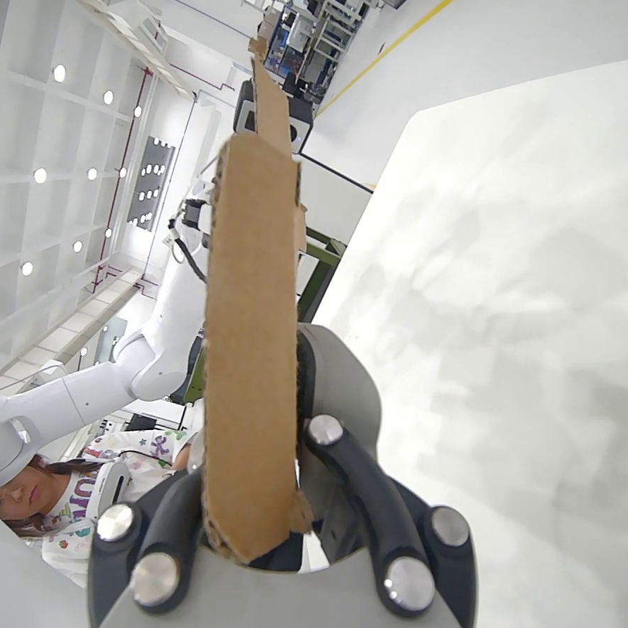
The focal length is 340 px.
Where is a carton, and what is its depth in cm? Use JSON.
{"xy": [251, 271], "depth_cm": 7.6}
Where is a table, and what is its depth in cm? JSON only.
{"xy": [559, 343], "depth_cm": 22.6}
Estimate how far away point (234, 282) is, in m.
0.074
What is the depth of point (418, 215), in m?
0.444
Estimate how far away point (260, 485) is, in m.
0.074
